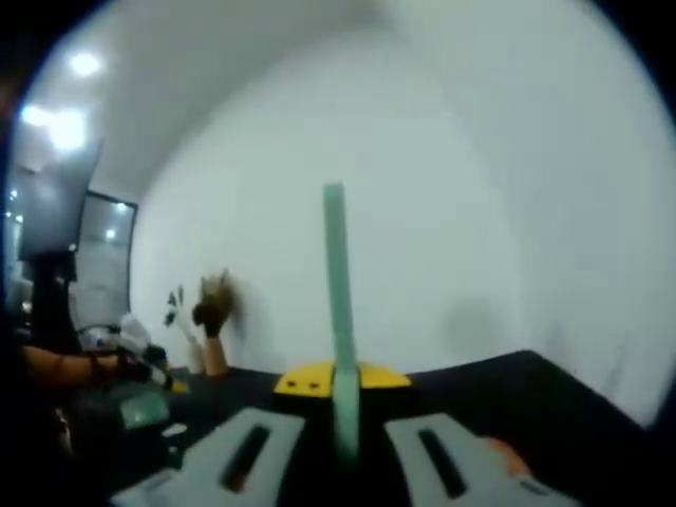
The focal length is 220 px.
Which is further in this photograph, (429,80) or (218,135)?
(218,135)

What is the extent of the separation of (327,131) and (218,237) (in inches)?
24.61

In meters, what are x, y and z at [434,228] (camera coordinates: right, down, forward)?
(0.215, -0.064, 0.515)

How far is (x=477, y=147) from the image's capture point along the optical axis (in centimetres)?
48.4

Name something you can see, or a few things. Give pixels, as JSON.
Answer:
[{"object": "thin green broom handle", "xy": [336, 275]}, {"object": "pale green dustpan", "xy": [145, 406]}]

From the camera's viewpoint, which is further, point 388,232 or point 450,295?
point 388,232

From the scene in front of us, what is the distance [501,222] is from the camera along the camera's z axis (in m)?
0.447

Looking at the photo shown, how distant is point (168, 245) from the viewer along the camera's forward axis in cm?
109.5

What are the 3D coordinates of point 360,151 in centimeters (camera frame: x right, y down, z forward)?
(4.0, -31.3, 62.3)

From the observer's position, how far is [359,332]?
555 mm

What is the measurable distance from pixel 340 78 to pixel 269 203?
0.604 m

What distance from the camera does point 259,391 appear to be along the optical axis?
464 millimetres

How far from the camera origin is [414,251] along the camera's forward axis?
528 mm

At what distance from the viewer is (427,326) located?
491 millimetres

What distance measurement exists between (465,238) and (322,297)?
40.7 centimetres

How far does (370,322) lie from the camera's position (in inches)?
21.57

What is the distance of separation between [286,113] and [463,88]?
2.324ft

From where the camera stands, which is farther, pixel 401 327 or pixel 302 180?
pixel 302 180
